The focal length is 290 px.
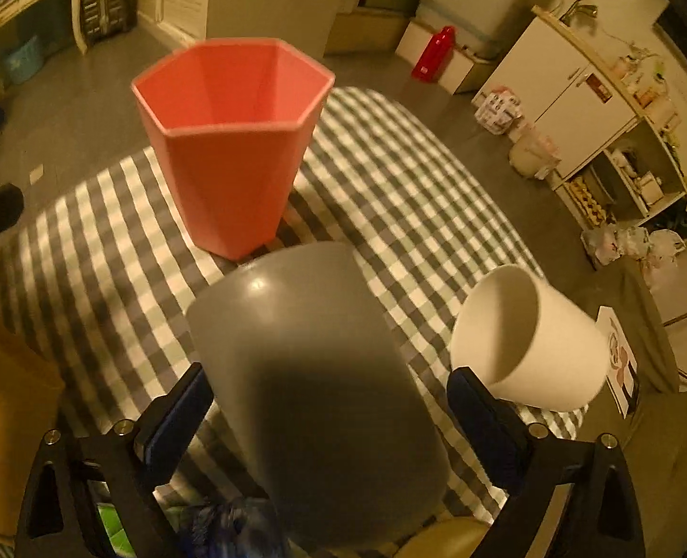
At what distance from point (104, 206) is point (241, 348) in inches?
5.76

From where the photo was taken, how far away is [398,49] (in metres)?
1.361

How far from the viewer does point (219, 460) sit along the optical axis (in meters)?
0.107

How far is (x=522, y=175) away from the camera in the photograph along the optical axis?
122.9 cm

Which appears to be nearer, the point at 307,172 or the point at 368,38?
the point at 307,172

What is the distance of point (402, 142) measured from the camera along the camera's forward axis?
22.2cm

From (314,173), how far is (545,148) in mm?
1441

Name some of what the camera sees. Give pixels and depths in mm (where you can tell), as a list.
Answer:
- white cup (529,340)
- blurred blue bottle (233,533)
- upright pink cup (233,139): 70 mm
- grey cup (312,392): 70 mm

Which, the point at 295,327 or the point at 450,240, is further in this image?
the point at 450,240

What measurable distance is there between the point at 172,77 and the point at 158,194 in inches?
3.37

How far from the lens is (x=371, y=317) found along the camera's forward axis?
86 mm

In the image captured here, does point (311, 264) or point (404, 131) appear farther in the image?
point (404, 131)

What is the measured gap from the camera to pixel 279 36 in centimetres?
87.2

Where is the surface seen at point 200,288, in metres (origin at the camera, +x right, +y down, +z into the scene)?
(-0.072, 0.005, 0.135)

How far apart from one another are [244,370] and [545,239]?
4.662ft

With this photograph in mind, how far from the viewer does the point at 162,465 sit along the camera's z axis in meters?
0.058

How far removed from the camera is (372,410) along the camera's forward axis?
7.2 cm

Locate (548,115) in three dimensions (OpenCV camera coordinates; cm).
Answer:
(110.6, -87.5, 108.8)
